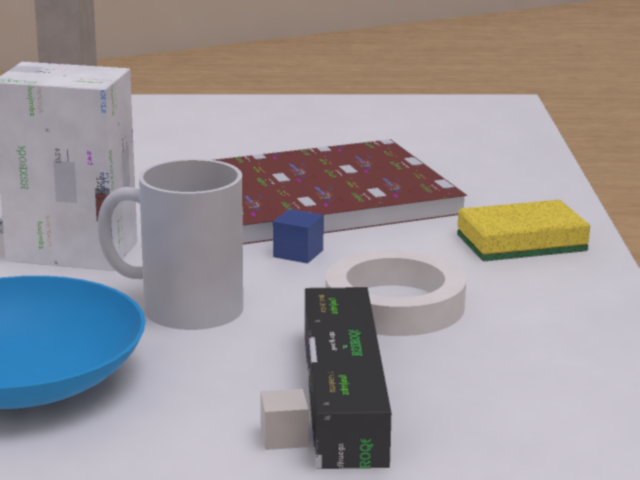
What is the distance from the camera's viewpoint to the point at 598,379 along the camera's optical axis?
1.005 m

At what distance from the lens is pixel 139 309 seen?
1.013 metres

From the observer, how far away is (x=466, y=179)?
138.4 centimetres

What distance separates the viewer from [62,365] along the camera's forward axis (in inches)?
39.71

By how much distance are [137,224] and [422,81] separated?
3.215 meters

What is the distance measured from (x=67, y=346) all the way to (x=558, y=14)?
14.542ft

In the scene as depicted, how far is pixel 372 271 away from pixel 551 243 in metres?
0.167

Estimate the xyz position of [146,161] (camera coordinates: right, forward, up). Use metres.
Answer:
(-0.171, 1.424, 0.078)

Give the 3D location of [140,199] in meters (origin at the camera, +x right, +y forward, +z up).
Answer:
(-0.132, 1.062, 0.030)

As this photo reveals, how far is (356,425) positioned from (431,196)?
17.37 inches

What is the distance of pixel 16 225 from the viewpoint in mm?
1174

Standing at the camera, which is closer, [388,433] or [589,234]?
[388,433]

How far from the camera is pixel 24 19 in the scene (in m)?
4.455

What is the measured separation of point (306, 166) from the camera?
1.359m

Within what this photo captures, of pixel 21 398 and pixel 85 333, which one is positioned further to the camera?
pixel 85 333

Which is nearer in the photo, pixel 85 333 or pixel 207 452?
pixel 207 452

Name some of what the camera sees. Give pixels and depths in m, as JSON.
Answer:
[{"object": "box", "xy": [346, 380], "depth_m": 0.915}, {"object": "book", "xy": [342, 187], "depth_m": 1.307}]

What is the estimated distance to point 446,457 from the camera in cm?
90.6
